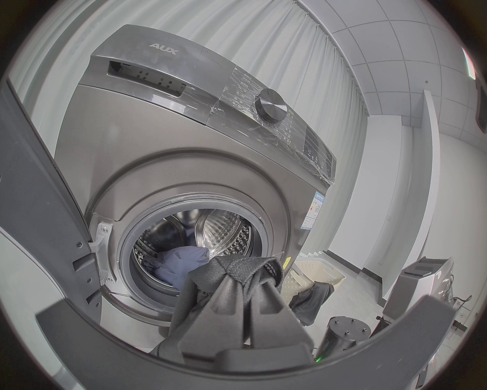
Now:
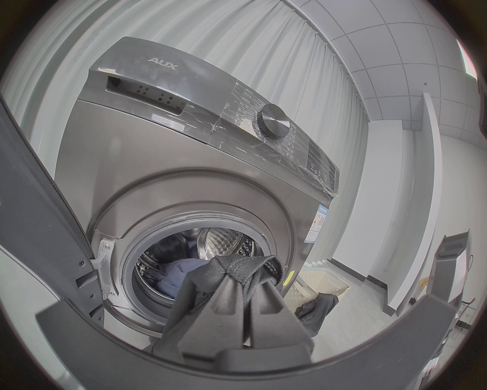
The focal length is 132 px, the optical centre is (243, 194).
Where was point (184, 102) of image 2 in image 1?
[183, 85]
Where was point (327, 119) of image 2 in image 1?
[325, 111]
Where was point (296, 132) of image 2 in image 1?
[293, 118]
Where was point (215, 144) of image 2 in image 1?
[213, 125]
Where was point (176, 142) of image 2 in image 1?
[175, 123]
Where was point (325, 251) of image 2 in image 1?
[321, 242]
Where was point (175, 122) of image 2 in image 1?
[175, 103]
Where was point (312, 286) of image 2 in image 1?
[308, 275]
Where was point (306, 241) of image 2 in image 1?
[302, 227]
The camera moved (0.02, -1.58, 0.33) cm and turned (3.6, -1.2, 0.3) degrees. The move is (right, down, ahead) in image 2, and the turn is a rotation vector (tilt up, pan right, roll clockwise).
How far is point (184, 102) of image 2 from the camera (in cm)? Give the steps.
Match in image 1: (183, 85)
Lens distortion: too large to triangulate
Depth by eye ≈ 13.6 cm
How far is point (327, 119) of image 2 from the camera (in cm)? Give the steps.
Match in image 1: (325, 111)
Lens distortion: too large to triangulate
Depth by eye ≈ 107.1 cm
